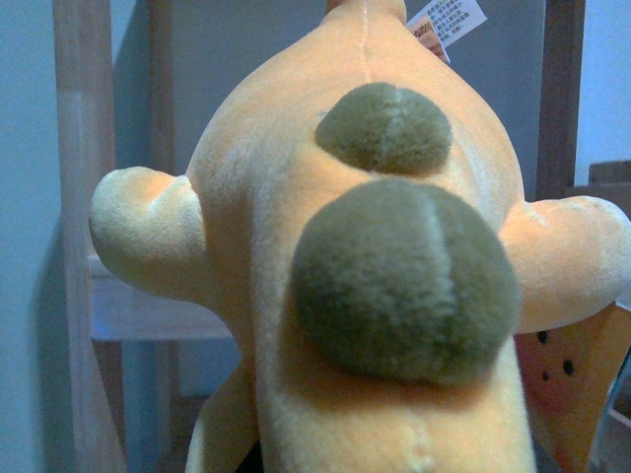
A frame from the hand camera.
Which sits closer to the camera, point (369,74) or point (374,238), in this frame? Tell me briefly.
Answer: Should be point (374,238).
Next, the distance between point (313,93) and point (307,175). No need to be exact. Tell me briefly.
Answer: roughly 4 cm
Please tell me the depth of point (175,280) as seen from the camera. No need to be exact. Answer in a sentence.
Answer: It's 12 cm away.
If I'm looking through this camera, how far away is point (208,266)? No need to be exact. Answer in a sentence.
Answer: The depth is 11 cm.
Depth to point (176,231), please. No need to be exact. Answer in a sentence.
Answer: The depth is 11 cm.
